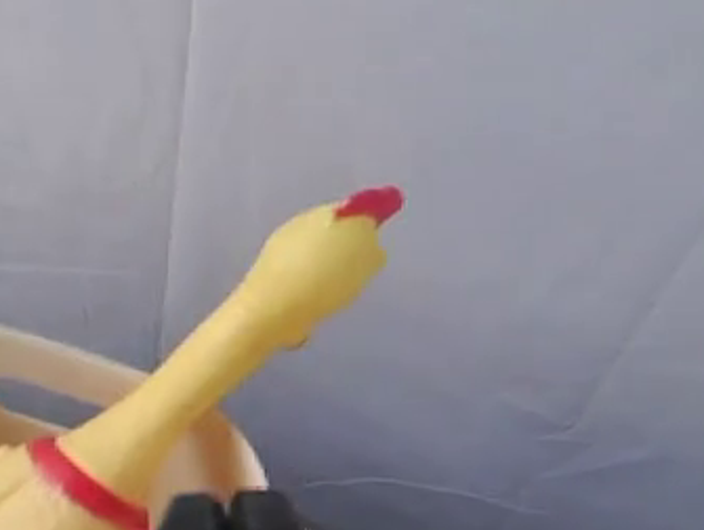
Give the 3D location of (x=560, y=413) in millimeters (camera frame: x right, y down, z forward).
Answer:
(115, 83, 595)

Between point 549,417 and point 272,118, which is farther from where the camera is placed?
point 549,417

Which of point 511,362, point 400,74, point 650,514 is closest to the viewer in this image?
point 400,74

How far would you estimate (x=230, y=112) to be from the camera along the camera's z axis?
51.3 centimetres

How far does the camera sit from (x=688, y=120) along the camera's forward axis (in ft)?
1.467

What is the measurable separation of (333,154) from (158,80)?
95 millimetres

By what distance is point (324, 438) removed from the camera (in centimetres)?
68.1

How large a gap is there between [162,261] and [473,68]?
24.1cm

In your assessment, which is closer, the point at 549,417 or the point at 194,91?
the point at 194,91

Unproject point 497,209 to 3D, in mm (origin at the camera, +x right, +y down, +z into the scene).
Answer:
(68, -26, 508)

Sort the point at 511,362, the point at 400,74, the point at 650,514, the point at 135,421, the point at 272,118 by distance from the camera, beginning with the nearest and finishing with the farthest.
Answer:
1. the point at 135,421
2. the point at 400,74
3. the point at 272,118
4. the point at 511,362
5. the point at 650,514

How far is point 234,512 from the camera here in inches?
4.26

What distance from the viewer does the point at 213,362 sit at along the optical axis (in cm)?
35.9

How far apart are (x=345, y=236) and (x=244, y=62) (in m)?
0.155

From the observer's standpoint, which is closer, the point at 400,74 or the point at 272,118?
the point at 400,74

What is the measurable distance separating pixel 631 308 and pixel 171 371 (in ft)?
0.859

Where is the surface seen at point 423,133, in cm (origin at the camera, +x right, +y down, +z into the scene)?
(3.2, -6.1, 48.8)

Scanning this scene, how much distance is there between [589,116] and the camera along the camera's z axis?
458 mm

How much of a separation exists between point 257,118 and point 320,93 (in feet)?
0.128

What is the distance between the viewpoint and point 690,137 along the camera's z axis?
1.485 feet

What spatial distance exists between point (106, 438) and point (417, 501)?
38.3 cm

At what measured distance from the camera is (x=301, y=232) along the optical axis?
0.362 meters

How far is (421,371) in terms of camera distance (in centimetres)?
60.5
